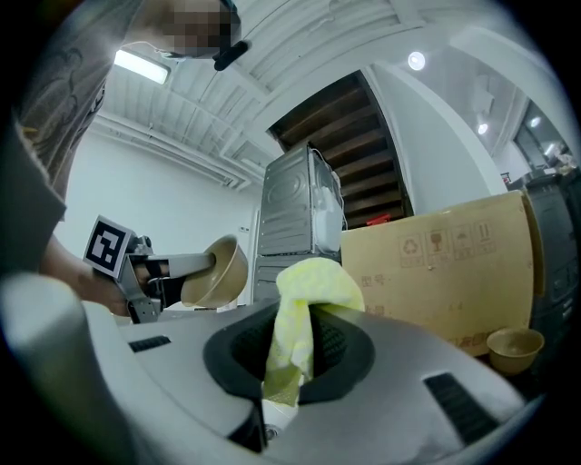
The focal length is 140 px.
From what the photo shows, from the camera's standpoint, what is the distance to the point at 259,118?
1246 mm

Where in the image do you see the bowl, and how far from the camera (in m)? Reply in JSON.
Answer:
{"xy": [216, 272], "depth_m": 0.198}

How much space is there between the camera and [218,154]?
187.5 centimetres

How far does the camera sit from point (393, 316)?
23.2cm

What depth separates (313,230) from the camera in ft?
2.391

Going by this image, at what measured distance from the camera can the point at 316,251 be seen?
0.714 metres

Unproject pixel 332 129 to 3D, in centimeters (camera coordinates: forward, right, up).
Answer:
(126.9, 45.8, 110.9)

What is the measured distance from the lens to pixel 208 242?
196.7 cm

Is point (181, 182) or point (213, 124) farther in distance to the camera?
point (181, 182)

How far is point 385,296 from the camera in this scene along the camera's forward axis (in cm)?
25.4

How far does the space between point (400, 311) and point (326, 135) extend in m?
1.670

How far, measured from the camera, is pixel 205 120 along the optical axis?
53.99 inches

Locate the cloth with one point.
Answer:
(304, 318)

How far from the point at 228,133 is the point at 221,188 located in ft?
3.185

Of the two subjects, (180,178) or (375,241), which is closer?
(375,241)

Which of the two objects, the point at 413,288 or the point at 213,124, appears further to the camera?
the point at 213,124

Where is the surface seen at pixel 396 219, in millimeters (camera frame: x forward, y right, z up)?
(1576, 1415, 152)

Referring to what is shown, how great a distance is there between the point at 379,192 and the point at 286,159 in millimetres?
1307

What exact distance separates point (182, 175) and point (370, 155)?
267.2cm
